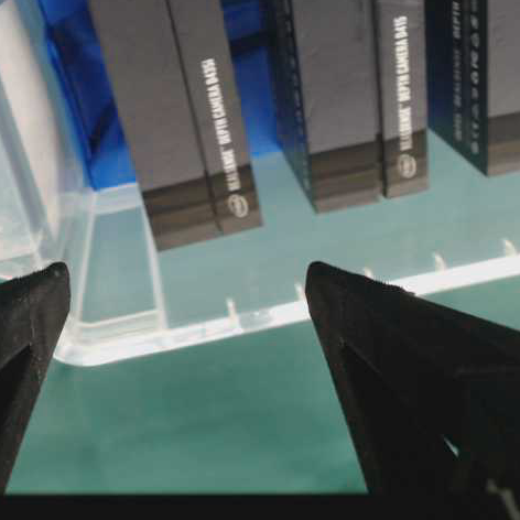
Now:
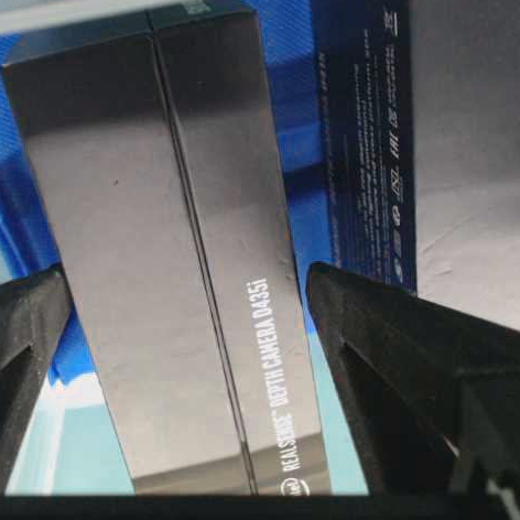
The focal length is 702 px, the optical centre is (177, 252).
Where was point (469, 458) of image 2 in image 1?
on the gripper
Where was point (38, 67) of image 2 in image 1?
out of view
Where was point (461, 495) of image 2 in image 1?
on the gripper
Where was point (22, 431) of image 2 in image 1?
on the gripper
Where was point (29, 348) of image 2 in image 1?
on the gripper
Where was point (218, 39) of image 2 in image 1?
out of view
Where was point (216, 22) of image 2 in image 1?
out of view
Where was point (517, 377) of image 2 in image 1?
on the gripper
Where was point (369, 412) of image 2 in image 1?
on the gripper
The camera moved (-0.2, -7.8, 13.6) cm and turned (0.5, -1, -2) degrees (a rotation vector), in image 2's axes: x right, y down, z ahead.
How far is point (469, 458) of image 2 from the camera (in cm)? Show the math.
In image 1: it moves with the camera, so can't triangulate
Estimated depth ≈ 8.8 cm
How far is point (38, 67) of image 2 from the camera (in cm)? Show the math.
In image 1: out of view, so can't triangulate
Estimated depth ≈ 12.7 cm
